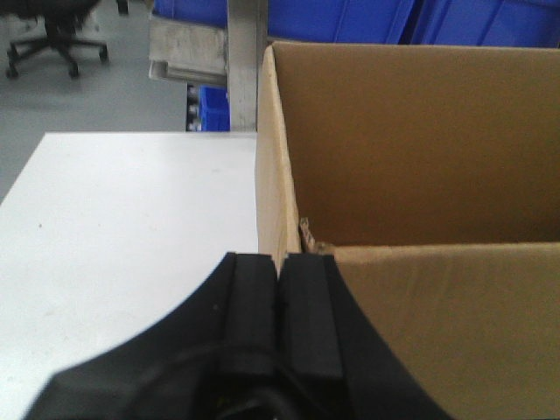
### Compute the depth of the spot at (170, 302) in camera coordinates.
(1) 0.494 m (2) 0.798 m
(1)

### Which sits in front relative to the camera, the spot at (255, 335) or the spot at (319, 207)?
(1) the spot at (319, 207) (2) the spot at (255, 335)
(2)

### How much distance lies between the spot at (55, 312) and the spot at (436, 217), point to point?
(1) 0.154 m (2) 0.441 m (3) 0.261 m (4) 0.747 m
(2)

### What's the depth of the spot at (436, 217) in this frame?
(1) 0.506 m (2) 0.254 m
(1)

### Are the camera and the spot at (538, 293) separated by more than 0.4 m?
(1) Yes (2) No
(2)

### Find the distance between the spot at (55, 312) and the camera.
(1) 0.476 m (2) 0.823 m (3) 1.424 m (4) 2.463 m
(1)

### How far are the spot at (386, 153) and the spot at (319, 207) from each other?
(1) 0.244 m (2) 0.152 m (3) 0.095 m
(3)

